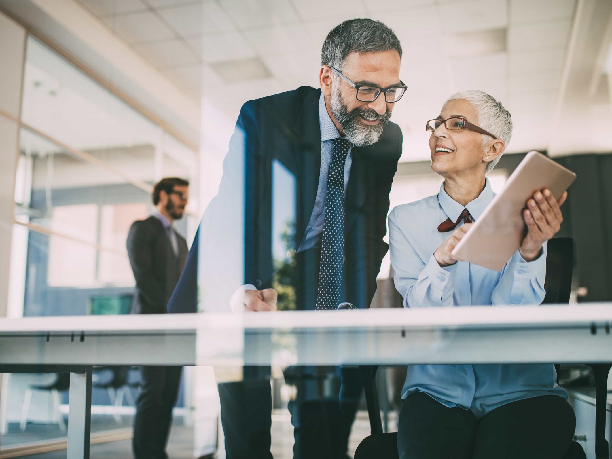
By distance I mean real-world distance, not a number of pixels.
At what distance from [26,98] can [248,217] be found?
2530 millimetres

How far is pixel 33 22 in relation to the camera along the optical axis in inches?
140

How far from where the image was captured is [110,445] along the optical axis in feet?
12.2

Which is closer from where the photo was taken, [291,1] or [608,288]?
[291,1]

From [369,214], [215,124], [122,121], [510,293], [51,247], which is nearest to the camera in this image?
[510,293]

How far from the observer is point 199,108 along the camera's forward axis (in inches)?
159

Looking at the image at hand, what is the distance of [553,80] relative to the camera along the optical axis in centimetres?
324

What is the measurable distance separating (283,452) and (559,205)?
6.42ft

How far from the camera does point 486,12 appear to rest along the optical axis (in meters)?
2.96

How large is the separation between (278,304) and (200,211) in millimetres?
1391

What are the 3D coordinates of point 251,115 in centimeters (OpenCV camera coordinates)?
(-22, -45, 218)

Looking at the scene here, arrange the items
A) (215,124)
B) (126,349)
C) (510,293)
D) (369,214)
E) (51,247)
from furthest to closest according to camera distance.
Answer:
(51,247) > (215,124) > (369,214) > (510,293) > (126,349)

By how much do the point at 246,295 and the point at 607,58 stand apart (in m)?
3.42

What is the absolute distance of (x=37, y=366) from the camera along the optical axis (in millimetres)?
1202

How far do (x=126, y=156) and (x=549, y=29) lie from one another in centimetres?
337

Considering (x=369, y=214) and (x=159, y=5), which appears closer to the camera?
(x=369, y=214)

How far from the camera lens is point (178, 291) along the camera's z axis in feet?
6.28

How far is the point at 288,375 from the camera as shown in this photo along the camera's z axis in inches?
132

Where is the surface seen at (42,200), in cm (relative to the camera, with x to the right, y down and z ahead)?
(-186, -20, 387)

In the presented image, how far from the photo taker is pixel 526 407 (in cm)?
111

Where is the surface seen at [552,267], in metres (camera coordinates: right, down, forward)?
(0.64, 0.10, 1.46)

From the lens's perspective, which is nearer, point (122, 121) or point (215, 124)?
point (215, 124)

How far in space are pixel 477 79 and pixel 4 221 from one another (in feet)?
9.42
